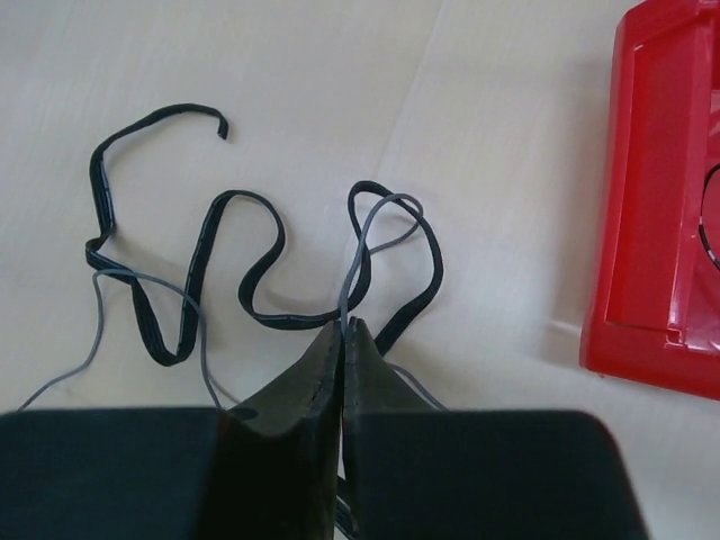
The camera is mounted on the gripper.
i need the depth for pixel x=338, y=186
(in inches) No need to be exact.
8in
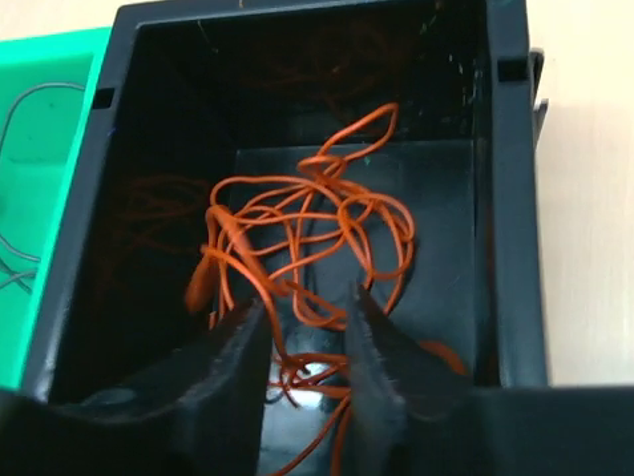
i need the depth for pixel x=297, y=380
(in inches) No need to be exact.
7in
